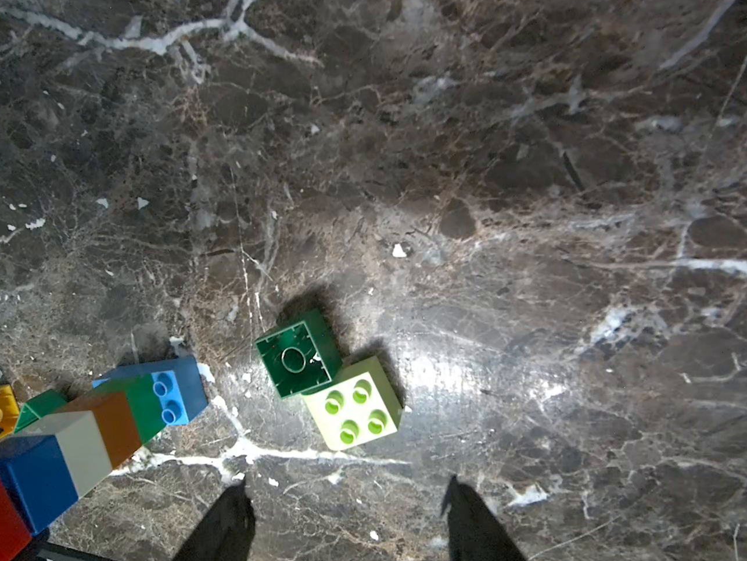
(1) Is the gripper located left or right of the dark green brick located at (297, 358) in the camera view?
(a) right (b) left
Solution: a
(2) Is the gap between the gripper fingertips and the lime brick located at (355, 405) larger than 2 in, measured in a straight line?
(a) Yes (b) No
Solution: a
